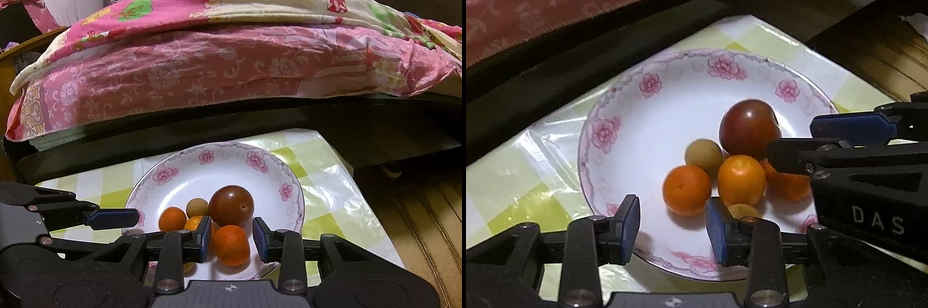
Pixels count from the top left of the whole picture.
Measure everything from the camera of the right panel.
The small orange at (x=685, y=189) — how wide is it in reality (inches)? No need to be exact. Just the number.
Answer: 1
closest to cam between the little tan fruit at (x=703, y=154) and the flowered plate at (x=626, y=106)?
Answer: little tan fruit
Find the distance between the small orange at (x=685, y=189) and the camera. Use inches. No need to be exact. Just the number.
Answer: 7
